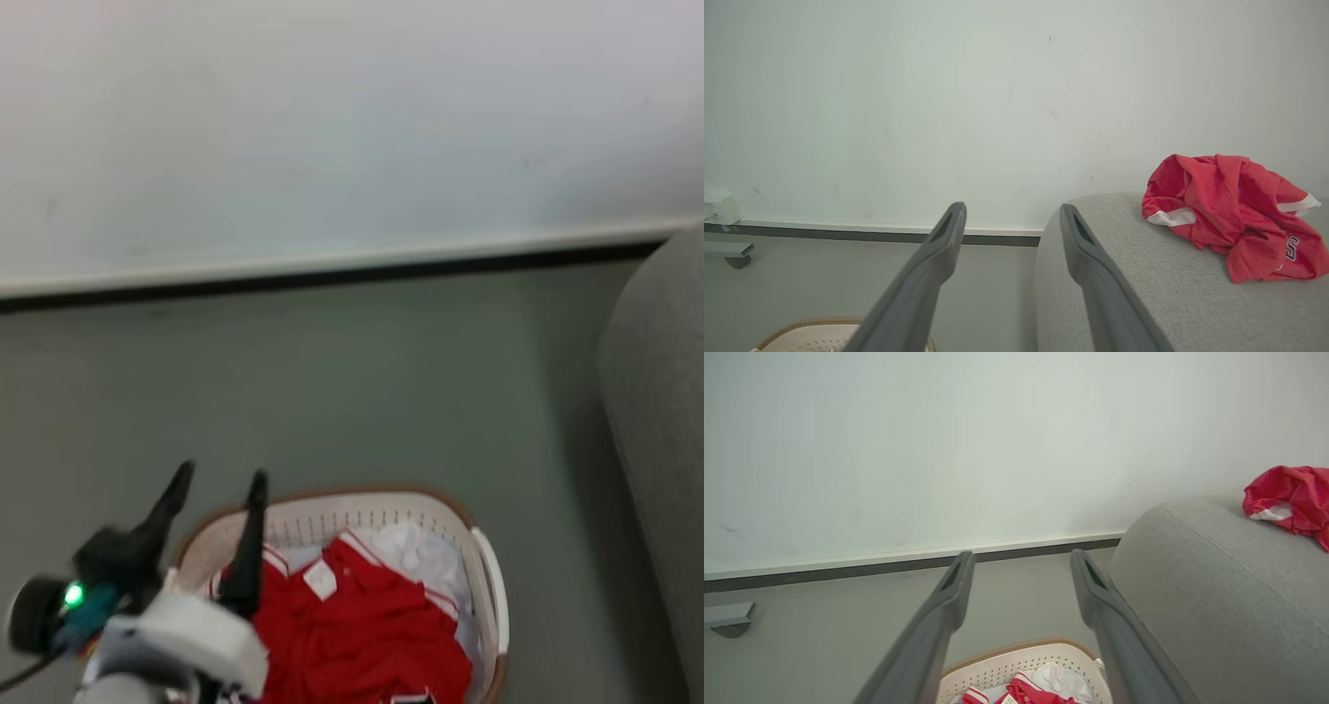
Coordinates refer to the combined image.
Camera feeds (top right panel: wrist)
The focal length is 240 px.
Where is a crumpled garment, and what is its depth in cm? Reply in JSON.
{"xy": [1231, 215], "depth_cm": 23.7}
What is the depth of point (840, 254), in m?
0.75
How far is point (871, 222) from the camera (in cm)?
76.9
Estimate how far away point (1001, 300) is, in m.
0.63
